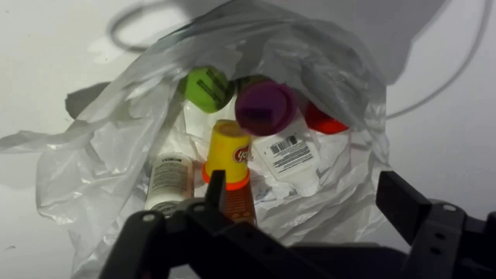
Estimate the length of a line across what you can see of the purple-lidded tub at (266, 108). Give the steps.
Physical size ≈ 5.0 cm
Edges: (237, 98), (294, 119)
Size in pixels = √((294 − 237)² + (119 − 98)²) = 61 px
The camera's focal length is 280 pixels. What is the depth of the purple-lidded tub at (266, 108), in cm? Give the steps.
Distance = focal length × physical size / size in pixels = 280 × 5.0 / 61 = 23.0 cm
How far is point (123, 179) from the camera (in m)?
0.211
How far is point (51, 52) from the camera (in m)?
0.227
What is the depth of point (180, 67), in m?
0.183
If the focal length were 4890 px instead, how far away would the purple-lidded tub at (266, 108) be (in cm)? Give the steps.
Distance = focal length × physical size / size in pixels = 4890 × 5.0 / 61 = 400.8 cm
